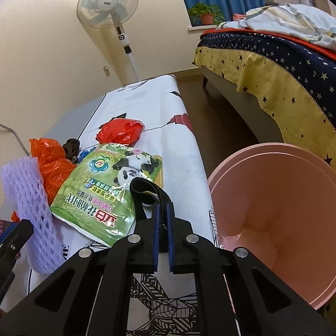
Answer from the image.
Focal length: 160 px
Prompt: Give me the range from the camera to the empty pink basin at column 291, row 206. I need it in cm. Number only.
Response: 24.0

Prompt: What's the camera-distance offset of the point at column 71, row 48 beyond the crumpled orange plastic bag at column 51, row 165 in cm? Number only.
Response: 42.1

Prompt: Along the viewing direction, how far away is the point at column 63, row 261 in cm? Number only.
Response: 12.3

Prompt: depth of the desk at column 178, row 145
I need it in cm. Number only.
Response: 20.9

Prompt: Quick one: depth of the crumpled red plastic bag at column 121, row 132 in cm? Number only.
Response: 22.6

